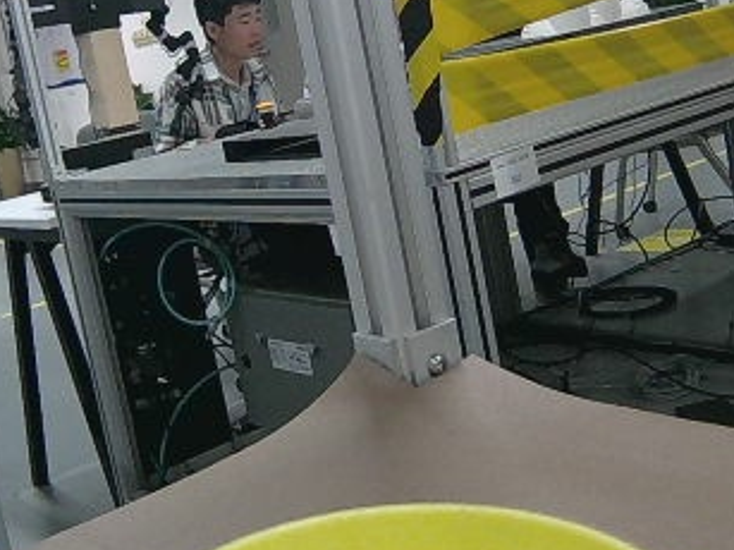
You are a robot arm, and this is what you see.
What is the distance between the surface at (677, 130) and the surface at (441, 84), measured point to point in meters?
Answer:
0.47
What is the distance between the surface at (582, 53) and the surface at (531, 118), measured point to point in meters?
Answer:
0.14
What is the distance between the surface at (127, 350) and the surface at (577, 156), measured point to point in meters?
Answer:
1.24
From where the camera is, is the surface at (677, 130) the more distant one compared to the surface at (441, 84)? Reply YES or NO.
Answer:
YES
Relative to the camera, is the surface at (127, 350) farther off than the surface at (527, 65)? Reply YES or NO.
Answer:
YES
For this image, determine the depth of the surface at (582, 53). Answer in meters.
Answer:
1.52
